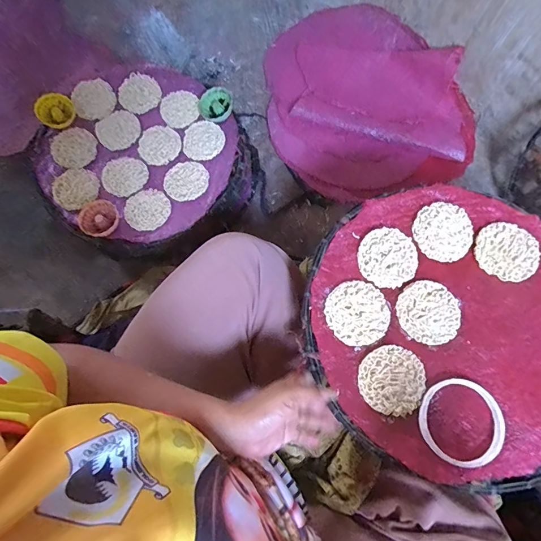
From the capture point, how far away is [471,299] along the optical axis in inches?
18.40

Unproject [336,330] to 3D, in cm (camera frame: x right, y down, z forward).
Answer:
(7.8, 7.1, 44.6)

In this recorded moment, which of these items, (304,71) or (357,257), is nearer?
(357,257)

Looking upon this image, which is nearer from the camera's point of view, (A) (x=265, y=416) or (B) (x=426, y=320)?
(A) (x=265, y=416)

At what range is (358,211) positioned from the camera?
0.49 meters

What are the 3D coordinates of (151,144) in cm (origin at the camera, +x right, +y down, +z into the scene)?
(-21.6, -22.9, 68.6)

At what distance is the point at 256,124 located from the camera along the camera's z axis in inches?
31.76

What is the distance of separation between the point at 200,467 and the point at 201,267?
26.8 cm

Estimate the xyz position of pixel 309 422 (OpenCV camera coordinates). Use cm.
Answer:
(4.6, 17.8, 44.1)

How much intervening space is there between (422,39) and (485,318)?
63.7cm

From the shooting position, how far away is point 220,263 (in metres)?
0.50

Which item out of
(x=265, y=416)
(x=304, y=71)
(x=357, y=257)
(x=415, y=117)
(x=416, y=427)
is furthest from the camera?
(x=304, y=71)

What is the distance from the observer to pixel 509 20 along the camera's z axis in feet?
2.06

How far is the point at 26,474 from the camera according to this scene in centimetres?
19.3

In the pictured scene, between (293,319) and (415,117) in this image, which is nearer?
(293,319)

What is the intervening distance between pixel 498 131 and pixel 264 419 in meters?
0.72

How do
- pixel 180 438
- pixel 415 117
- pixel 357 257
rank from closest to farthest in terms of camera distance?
pixel 180 438, pixel 357 257, pixel 415 117

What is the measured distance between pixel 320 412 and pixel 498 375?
21.1 cm

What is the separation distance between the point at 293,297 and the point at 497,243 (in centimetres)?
26.9

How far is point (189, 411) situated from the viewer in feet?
1.22

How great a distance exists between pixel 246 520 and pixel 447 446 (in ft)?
0.81

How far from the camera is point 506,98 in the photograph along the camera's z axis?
27.51 inches

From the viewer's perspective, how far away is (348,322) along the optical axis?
17.54 inches
